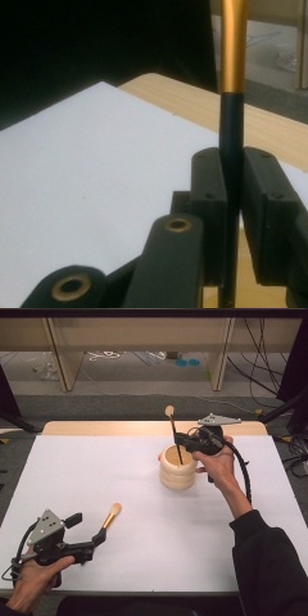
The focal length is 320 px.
how far away is the brush @ x=231, y=66 from the camera in this shot
In cm, please. Roughly is fine. Answer: I'd say 8 cm.
how far away is the spot at x=238, y=37 from the camera in this shot
In cm, please. Roughly is fine. Answer: I'd say 8 cm.
how far away is the spot at x=130, y=206 from the camera in this shot
In cm, please. Roughly is fine. Answer: I'd say 32 cm.
how far away is the spot at x=269, y=145 from the camera in this shot
In cm, please. Roughly is fine. Answer: I'd say 37 cm.
how far away is the spot at x=203, y=56 from the camera in this shot
In cm, please. Roughly is fine. Answer: I'd say 133 cm.
how far away is the spot at x=82, y=235 from the camera in this shot
In cm, please. Roughly is fine. Answer: I'd say 31 cm.
Find the distance between the spot at x=203, y=56 and the brush @ x=231, y=66. In cm, please. Roughly is fine. Answer: ~132 cm
Given 20 cm, is the spot at x=239, y=130 nearer the camera than that? Write 1 for yes and 0 for no. Answer: 1
